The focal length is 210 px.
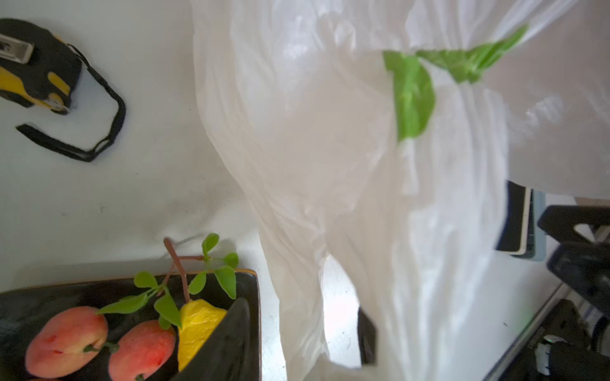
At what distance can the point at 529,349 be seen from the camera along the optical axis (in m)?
0.308

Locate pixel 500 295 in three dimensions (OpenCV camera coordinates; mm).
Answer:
(291, 146, 316)

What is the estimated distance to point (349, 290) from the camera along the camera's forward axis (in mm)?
254

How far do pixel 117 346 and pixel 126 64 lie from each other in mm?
252

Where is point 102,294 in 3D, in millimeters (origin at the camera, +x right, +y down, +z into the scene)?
(-168, 81, 177)

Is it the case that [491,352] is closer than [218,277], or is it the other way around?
[218,277]

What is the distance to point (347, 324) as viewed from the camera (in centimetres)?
24.6

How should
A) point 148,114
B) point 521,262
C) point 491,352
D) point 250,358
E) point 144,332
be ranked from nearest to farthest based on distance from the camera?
point 144,332
point 250,358
point 148,114
point 491,352
point 521,262

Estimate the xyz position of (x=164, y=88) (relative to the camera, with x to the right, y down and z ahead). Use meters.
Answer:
(-0.155, -0.105, 0.235)

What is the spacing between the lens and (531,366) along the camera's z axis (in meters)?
0.300

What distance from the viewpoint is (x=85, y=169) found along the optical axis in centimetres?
20.3

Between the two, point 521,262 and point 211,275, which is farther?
point 521,262

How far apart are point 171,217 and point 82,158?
93mm

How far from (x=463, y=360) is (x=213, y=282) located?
1.103ft

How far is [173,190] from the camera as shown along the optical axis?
221mm

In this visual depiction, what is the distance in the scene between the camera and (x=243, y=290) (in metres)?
0.203

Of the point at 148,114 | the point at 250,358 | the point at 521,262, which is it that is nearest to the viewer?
the point at 250,358

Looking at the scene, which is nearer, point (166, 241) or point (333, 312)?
point (166, 241)

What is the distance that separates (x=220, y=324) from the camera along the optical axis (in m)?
0.076

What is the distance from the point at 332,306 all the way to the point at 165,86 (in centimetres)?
29.9

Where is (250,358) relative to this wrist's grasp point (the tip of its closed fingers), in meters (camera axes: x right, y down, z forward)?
(-0.050, 0.095, 0.104)

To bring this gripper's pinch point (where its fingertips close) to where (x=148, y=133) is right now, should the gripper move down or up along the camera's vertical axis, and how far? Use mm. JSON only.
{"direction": "up", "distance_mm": 107}

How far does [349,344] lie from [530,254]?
0.950ft

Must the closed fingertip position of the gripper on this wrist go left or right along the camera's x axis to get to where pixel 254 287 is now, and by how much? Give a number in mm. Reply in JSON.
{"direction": "left", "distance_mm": 48}

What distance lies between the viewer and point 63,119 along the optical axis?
20.4 centimetres

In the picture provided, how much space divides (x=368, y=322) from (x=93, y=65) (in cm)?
32.6

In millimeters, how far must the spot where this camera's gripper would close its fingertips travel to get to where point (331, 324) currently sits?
176
